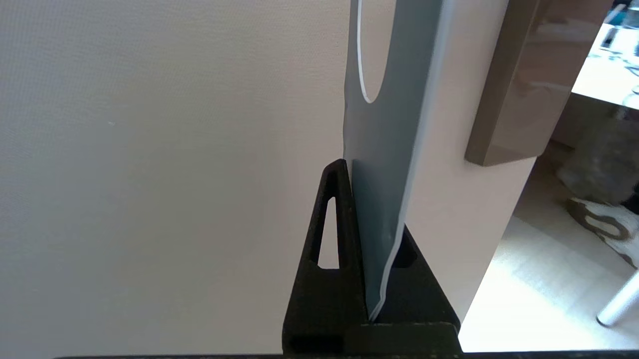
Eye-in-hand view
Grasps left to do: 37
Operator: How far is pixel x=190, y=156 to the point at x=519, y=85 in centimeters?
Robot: 23.9 cm
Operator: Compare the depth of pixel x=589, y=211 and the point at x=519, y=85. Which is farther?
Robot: pixel x=589, y=211
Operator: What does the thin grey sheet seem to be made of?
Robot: Smooth, stiff plastic
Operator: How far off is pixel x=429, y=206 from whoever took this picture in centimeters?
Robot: 30.7 cm
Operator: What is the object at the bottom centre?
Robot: Black gripper fingers
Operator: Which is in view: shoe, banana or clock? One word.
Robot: Shoe
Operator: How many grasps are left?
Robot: There are 37 grasps left to do.
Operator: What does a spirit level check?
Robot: A spirit level checks whether a surface is level or upright.
